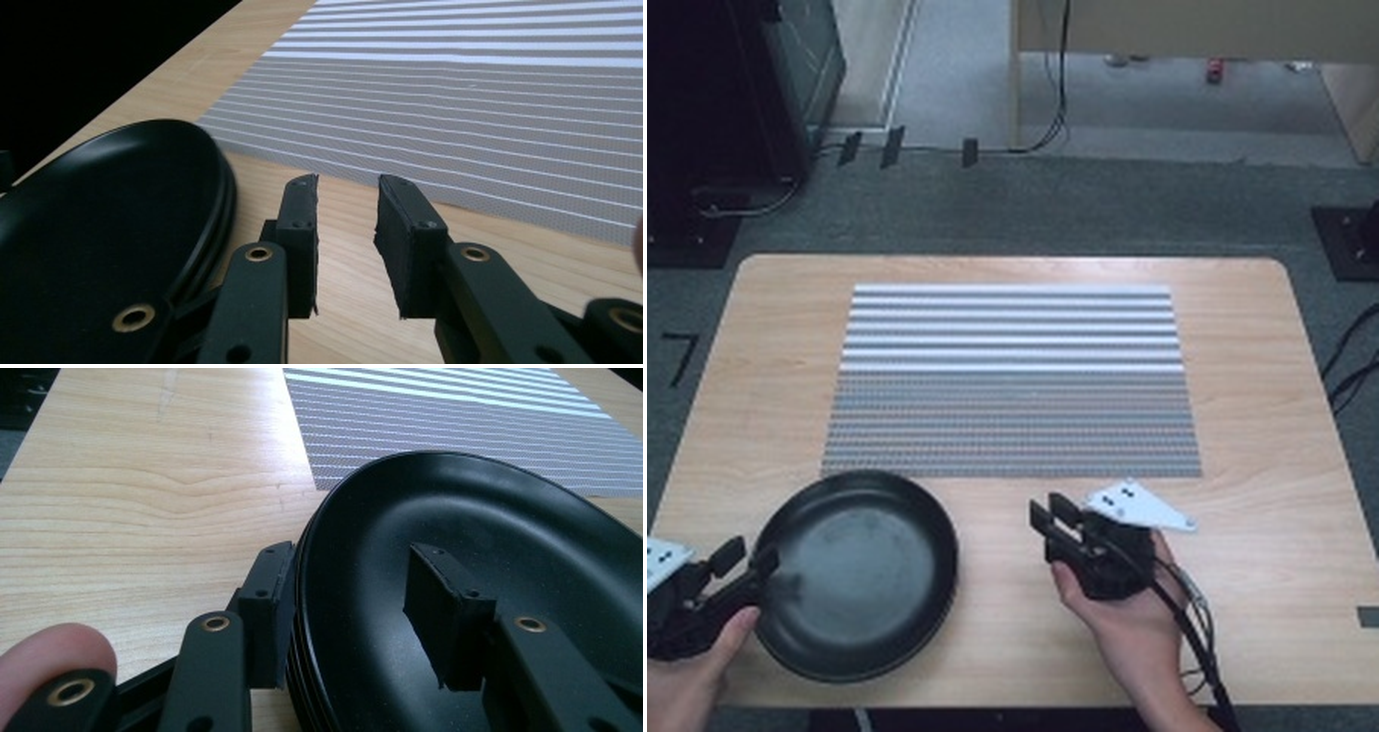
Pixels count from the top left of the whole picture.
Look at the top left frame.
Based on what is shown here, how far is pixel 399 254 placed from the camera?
0.080 metres

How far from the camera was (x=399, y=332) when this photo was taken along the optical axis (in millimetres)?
162

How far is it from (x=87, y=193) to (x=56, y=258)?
0.190 feet

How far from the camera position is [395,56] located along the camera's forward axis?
12.62 inches

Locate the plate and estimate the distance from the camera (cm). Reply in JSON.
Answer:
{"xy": [97, 228], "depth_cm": 25.4}

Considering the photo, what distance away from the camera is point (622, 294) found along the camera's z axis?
14.6 centimetres

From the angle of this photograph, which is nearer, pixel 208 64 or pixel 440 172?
pixel 440 172

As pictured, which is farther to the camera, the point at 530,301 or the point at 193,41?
the point at 193,41

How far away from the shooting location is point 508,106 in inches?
9.35

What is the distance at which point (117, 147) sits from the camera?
28.7cm

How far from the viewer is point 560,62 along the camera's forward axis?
25.1 centimetres

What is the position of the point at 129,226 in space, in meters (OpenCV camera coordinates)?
(-0.143, 0.034, 0.246)

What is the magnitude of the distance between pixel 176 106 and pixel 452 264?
0.385m

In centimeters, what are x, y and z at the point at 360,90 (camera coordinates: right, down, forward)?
(3.6, -8.4, 30.1)

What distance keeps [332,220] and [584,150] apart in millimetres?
159

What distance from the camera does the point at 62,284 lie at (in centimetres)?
22.9

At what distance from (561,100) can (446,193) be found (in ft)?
0.366

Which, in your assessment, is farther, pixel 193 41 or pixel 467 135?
pixel 193 41
